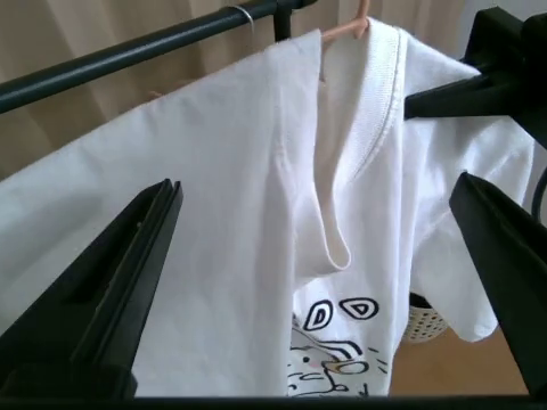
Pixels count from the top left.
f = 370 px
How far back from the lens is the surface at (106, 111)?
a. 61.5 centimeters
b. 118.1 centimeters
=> a
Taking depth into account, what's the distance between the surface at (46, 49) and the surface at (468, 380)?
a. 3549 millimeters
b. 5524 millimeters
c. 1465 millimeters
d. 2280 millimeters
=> c
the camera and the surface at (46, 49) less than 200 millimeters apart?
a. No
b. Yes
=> a
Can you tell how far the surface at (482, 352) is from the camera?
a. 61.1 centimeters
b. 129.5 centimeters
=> b
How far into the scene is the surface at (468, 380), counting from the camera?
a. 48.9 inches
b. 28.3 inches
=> a
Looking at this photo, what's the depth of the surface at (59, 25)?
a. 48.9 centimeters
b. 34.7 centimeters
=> a
